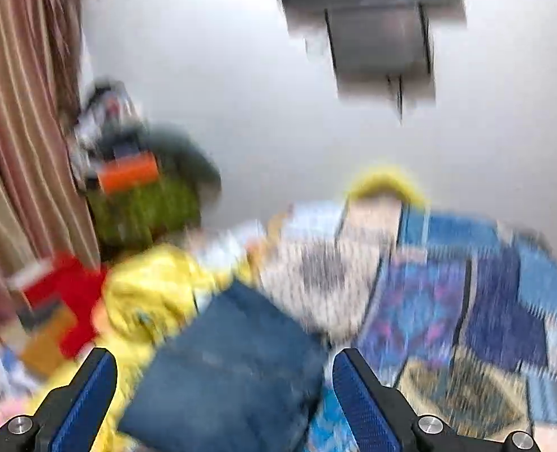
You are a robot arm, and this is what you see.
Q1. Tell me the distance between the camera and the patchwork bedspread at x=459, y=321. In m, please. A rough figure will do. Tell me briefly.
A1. 0.5 m or so.

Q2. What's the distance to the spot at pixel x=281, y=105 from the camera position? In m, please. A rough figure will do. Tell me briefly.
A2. Its depth is about 1.5 m.

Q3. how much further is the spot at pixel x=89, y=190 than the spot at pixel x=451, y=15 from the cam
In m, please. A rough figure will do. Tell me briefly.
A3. by 0.5 m

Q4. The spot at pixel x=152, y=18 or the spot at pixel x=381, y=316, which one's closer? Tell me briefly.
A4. The spot at pixel x=381, y=316 is closer to the camera.

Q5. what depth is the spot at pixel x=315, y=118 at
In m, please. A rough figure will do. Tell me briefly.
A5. Roughly 1.5 m from the viewpoint.

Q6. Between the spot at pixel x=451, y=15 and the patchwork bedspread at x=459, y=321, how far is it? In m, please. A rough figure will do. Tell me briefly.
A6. It's about 1.2 m.

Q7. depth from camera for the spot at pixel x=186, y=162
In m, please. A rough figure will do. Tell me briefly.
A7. It's about 1.7 m away.

